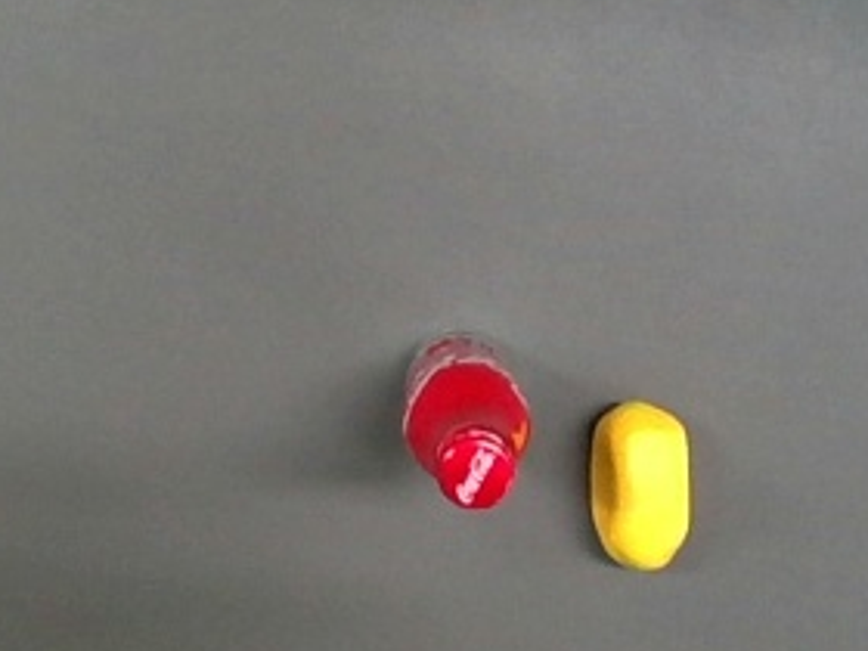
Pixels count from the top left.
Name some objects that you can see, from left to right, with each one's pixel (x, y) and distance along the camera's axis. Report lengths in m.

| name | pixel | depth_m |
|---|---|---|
| red bottle | [466, 423] | 0.433 |
| yellow object | [640, 485] | 0.562 |

